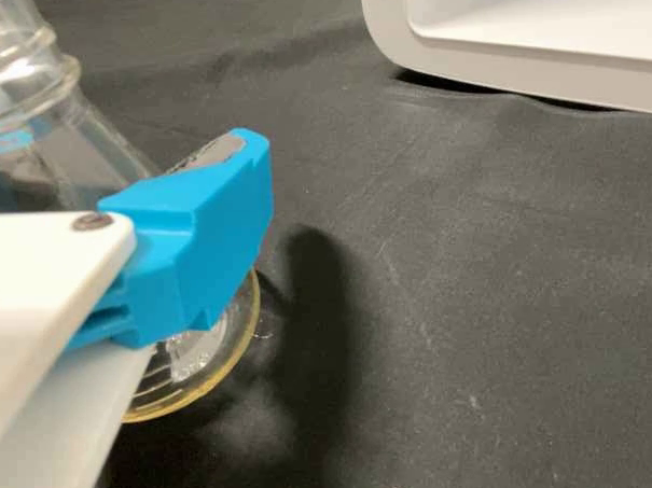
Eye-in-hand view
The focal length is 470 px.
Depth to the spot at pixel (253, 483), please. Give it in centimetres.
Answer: Looks like 14.6 cm.
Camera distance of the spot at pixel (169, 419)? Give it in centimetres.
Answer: Close to 16.6 cm.
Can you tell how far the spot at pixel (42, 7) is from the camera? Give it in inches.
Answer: 23.8 in.
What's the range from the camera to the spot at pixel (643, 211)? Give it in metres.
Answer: About 0.193 m from the camera.
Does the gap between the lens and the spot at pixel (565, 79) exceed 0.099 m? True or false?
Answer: true
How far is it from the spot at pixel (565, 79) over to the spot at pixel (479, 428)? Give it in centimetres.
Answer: 18.9 cm
